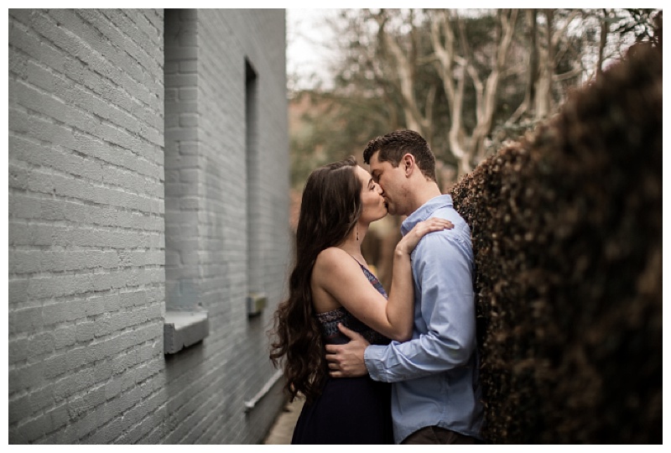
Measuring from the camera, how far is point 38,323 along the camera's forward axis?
2281mm

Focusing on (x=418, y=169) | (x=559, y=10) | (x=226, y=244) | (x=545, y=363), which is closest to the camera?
(x=545, y=363)

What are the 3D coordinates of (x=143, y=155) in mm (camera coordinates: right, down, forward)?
(-1040, -385, 3416)

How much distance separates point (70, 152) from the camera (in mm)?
2562

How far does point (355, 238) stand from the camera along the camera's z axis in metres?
3.23

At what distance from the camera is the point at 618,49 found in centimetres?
470

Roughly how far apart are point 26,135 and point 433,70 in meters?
13.7

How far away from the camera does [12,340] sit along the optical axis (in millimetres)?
2121

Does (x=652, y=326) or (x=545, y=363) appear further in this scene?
(x=545, y=363)

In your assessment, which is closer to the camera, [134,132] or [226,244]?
[134,132]

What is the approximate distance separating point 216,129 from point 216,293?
4.20 ft

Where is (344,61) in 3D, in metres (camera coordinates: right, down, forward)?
(0.21, -3.84, 14.67)

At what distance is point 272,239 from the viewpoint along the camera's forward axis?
26.1ft

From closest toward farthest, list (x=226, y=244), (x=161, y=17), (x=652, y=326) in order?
1. (x=652, y=326)
2. (x=161, y=17)
3. (x=226, y=244)

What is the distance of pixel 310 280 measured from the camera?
3123 mm

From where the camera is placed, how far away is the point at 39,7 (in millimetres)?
2367

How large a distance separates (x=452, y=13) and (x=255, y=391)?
8.81 meters

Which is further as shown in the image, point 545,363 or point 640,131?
point 545,363

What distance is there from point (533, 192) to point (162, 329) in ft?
8.38

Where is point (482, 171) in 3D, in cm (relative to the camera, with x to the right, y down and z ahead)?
(57, -21, 245)

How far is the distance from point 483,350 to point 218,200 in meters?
2.95

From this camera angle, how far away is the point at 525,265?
1819 mm

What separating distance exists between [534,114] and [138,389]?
588 centimetres
